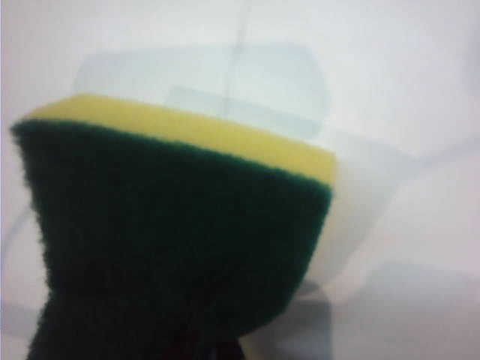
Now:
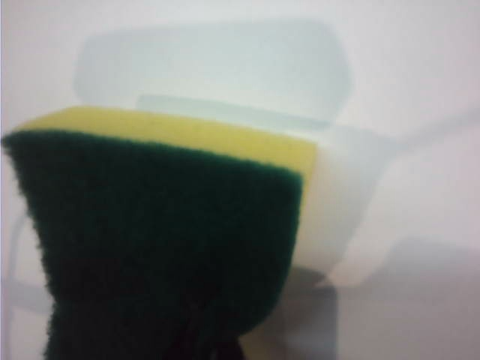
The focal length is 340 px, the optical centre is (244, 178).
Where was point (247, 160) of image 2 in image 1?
moved
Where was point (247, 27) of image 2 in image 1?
out of view
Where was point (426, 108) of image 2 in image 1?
out of view
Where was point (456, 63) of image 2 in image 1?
out of view
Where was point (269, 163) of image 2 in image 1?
moved
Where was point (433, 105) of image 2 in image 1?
out of view
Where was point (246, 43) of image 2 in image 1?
out of view
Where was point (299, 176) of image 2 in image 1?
moved
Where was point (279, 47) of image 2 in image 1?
out of view
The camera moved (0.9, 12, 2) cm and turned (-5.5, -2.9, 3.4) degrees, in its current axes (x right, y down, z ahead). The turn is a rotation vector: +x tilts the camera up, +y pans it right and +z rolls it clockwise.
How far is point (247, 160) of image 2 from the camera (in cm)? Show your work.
Same point in image 1: it moved, so can't triangulate
Depth by eye ≈ 7.8 cm
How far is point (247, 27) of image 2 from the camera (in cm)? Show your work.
Same point in image 1: out of view, so can't triangulate
Depth by eye ≈ 9.6 cm
